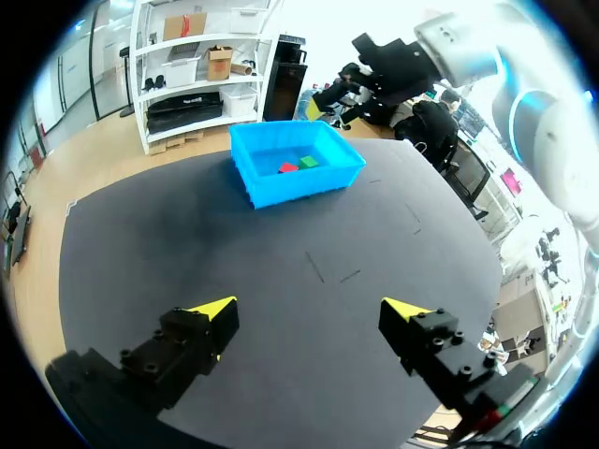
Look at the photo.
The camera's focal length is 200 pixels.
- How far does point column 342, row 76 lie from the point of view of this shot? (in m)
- 0.175 m.
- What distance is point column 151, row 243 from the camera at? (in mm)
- 234 mm.
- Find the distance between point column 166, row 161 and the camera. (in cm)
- 122.3 cm.
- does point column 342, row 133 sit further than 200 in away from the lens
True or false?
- False.
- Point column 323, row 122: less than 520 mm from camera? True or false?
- True.
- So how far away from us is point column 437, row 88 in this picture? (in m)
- 1.894 m.
